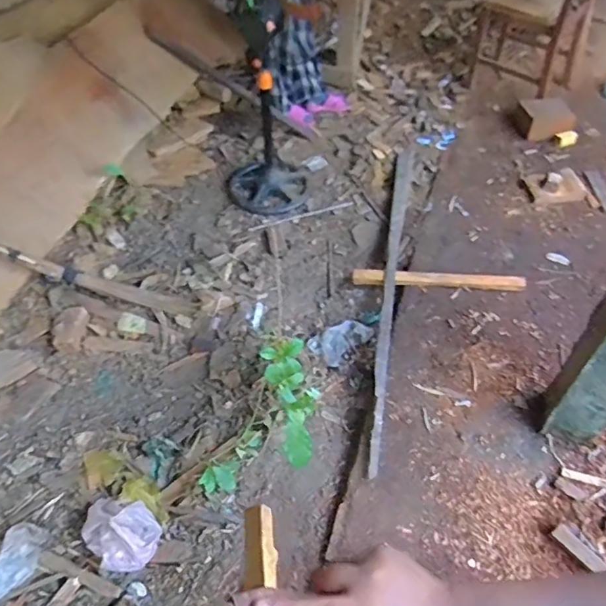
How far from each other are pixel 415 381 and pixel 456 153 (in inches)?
58.33

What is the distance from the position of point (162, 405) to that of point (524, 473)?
3.898 feet

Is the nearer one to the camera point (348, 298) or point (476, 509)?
point (476, 509)

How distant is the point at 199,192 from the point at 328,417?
1.344 meters

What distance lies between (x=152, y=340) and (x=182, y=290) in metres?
0.239

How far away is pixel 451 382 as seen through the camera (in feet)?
5.263

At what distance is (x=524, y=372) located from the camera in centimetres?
159.2

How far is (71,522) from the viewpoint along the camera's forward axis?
4.903ft

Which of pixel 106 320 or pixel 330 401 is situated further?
pixel 106 320

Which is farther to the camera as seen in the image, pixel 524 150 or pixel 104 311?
pixel 524 150

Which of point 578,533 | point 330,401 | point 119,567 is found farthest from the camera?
point 330,401

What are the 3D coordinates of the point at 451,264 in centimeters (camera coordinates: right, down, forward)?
(59.7, -15.2, 197.5)

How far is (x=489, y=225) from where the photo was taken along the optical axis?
2054 mm

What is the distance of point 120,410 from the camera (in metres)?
1.743

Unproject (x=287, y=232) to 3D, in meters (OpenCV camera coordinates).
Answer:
(-0.062, -0.300, 2.196)

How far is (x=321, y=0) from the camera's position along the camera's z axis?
244.3 cm

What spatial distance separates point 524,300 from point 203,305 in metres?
1.213

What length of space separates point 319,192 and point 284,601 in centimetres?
223.5

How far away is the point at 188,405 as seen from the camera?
1.720 metres

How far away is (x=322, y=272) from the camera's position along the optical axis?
2044mm

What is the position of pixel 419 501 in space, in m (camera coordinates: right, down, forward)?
(0.325, 0.558, 1.340)

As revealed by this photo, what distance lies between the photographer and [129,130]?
2.372 meters

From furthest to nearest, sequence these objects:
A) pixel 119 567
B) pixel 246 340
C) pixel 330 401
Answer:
1. pixel 246 340
2. pixel 330 401
3. pixel 119 567
